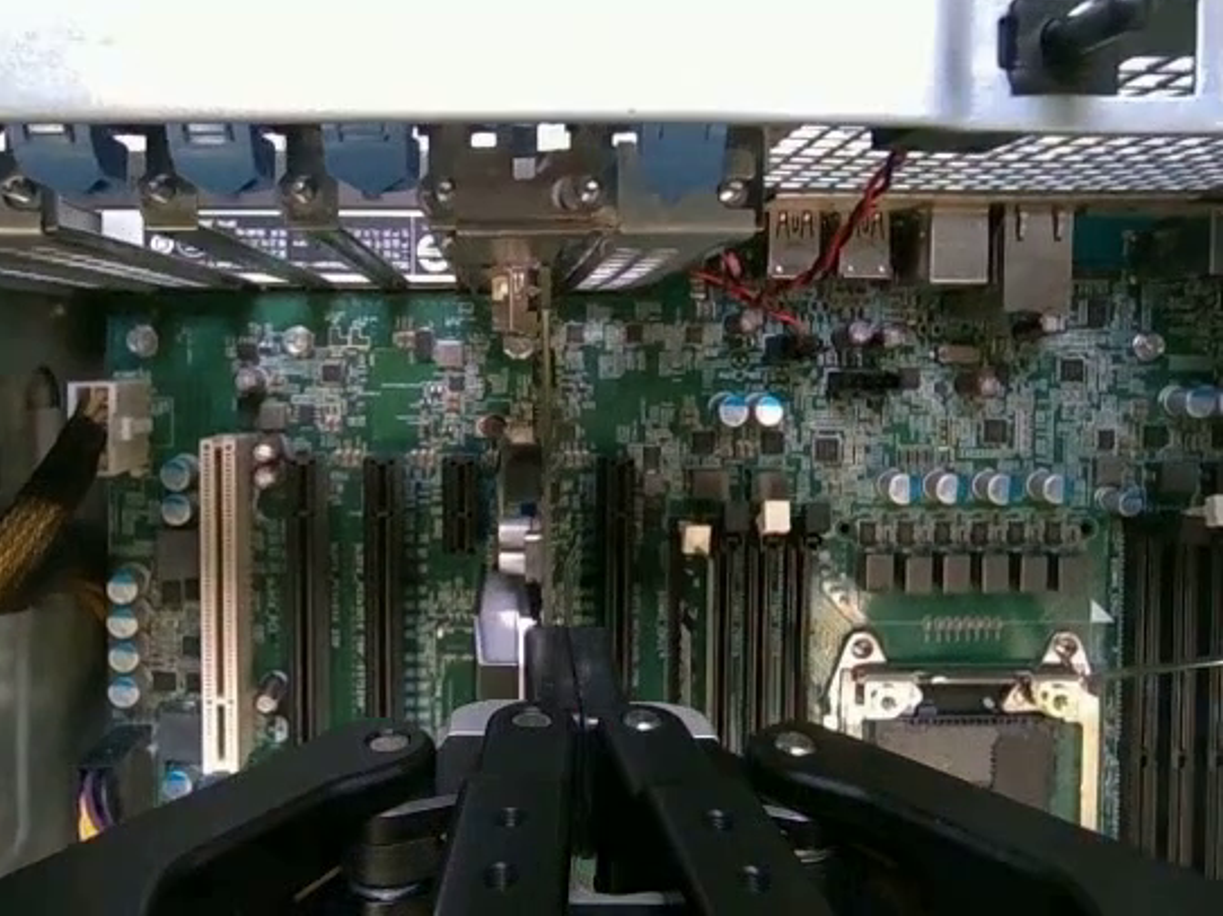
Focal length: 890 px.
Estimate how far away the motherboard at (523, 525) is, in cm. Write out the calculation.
Real span ≈ 28.3 cm
Opposite edges: (111, 525), (1176, 525)
Span in pixels = 1176 - 111 = 1065 px
Distance = focal length · real span / span in pixels = 890 · 28.3 / 1065 = 23.6 cm
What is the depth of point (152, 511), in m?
0.24
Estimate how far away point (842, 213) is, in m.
0.22
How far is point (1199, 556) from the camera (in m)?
0.23
